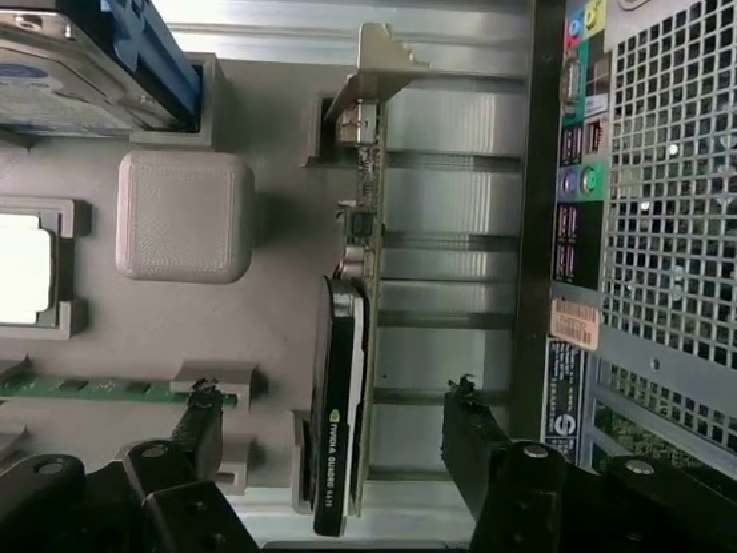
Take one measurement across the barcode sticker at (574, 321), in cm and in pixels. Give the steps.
Physical span ≈ 1.8 cm
Edges: (570, 343), (579, 304)
Apparent span = sqrt((579 - 570)^2 + (343 - 304)^2) = 40 px
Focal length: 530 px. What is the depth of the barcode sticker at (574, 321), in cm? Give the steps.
Depth = focal length * physical span / apparent span = 530 * 1.8 / 40 = 23.9 cm
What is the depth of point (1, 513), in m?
0.077
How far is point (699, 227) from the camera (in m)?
0.162
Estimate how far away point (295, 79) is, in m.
0.254
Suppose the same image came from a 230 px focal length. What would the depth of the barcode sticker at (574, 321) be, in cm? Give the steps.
Depth = focal length * physical span / apparent span = 230 * 1.8 / 40 = 10.3 cm
